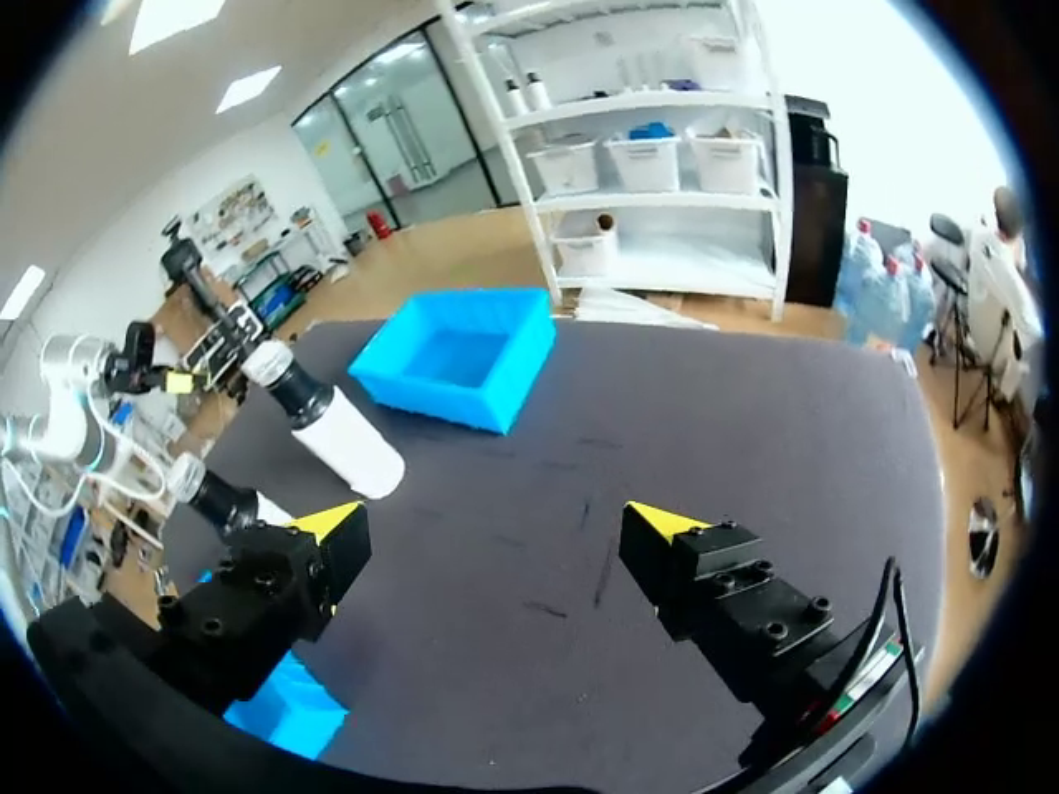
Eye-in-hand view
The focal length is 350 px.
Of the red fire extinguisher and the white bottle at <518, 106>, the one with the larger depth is the red fire extinguisher.
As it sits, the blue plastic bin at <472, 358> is 2.9 inches tall.
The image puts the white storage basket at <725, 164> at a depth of 34.7 inches.
